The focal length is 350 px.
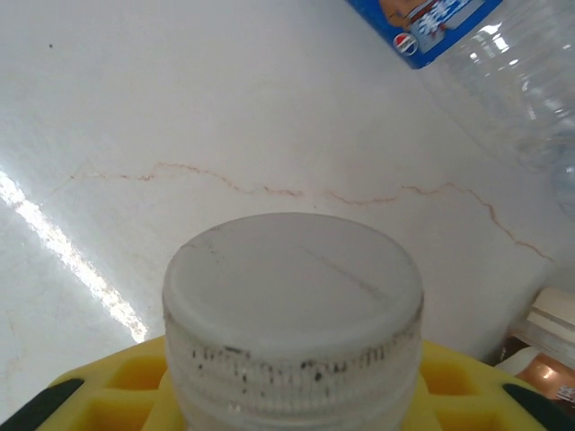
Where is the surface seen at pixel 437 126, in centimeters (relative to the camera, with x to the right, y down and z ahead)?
(6.7, -4.0, 15.6)

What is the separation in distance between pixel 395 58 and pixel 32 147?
0.511 ft

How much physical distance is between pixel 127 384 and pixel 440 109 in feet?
0.503

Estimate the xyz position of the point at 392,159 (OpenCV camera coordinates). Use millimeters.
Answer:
(48, -25, 158)

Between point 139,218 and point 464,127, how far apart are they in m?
0.150

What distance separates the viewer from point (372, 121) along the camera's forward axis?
0.153m

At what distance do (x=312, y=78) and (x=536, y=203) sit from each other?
0.405ft

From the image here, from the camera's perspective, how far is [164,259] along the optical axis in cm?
16.2

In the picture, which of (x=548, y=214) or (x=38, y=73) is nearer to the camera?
(x=38, y=73)

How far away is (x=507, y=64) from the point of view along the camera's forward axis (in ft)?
0.471

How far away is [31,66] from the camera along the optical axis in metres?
0.138

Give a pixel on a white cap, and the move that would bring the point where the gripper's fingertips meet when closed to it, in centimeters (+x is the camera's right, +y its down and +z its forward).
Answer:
[292, 296], offset (0.0, -1.9, -3.1)

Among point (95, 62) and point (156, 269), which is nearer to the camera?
point (95, 62)

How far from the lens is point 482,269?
0.576ft

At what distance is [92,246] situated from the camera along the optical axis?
0.157 metres

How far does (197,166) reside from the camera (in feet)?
0.499

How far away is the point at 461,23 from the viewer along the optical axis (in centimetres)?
10.1
